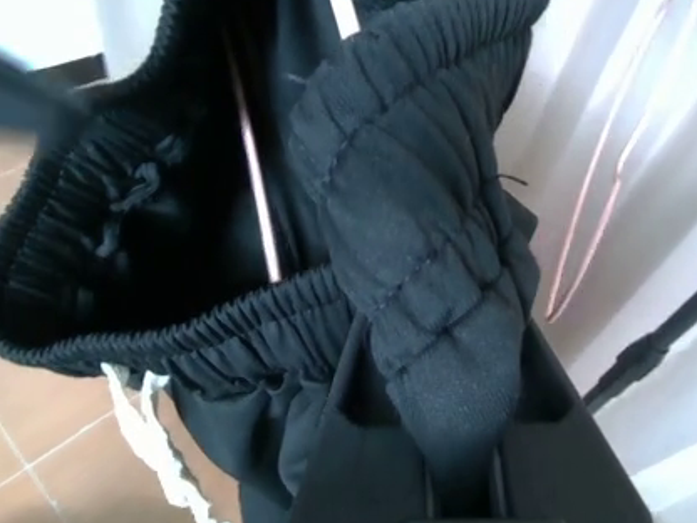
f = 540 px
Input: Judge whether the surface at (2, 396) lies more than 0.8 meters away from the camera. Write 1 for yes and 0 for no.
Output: 1
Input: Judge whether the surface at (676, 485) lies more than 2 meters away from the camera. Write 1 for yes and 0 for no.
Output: 0
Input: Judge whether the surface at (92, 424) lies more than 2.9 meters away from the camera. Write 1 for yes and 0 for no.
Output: 0
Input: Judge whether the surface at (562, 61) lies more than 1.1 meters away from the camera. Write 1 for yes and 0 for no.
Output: 0
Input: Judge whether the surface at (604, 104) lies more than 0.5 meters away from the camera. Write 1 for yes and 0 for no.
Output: 1
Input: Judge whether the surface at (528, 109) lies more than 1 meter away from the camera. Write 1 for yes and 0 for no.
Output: 0
